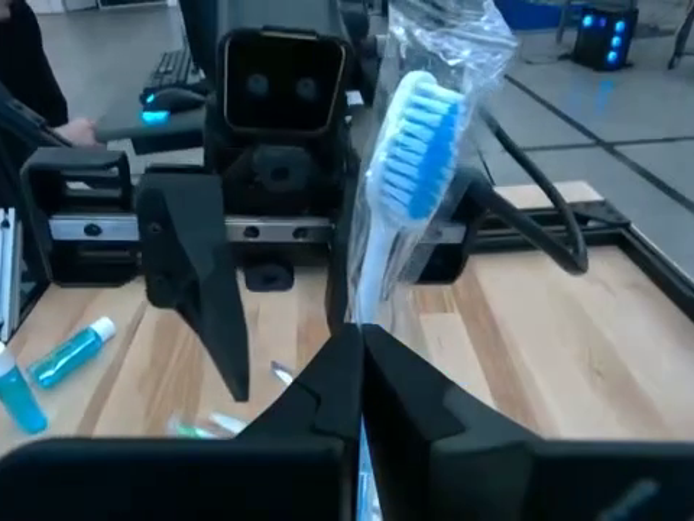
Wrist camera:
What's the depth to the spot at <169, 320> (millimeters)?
approx. 511 mm
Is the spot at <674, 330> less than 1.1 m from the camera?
yep
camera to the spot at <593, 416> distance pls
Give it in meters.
approx. 0.404 m
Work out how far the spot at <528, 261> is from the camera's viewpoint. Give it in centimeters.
approx. 58.4 cm
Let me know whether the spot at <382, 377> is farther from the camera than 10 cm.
nope
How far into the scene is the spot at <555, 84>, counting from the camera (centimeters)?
approx. 394.4 cm
